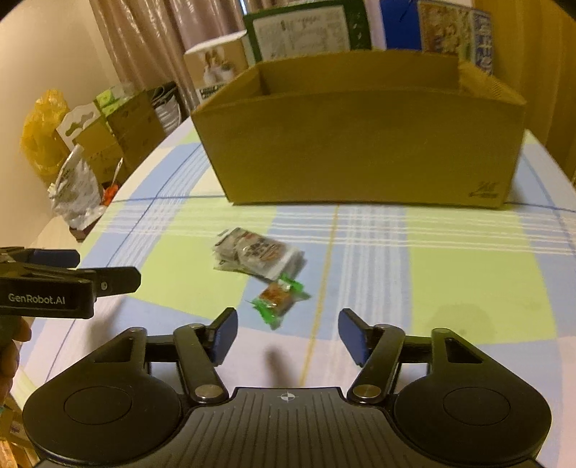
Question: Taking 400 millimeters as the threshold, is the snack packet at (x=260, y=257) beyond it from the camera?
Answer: No

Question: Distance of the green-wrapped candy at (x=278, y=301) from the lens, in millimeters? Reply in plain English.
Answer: From the viewpoint of this photo, the green-wrapped candy at (x=278, y=301) is 213 millimeters away.

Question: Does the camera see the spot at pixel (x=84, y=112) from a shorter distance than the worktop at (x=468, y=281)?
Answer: No

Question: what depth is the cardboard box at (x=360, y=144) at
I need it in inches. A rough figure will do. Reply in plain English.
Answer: The distance from the camera to the cardboard box at (x=360, y=144) is 9 inches.

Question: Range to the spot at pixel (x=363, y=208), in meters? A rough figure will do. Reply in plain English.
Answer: In camera coordinates, the spot at pixel (x=363, y=208) has a depth of 0.28 meters.

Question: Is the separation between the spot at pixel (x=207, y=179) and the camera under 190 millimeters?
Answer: No

